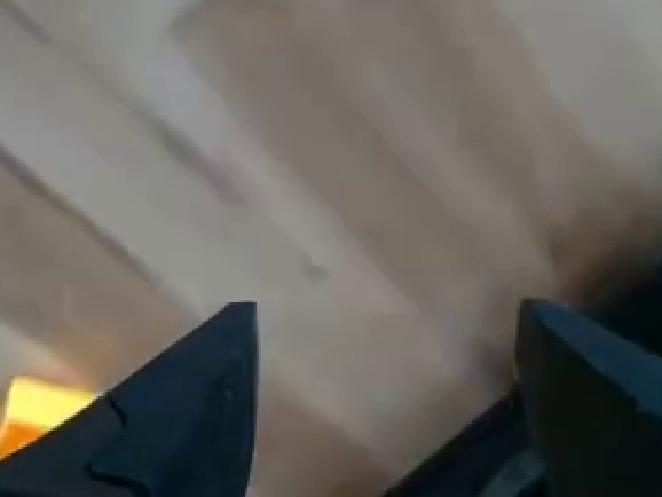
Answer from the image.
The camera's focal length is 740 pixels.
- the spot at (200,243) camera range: 10 inches
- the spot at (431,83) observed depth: 9 inches
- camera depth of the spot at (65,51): 8 inches
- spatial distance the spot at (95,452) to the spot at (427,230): 8 inches
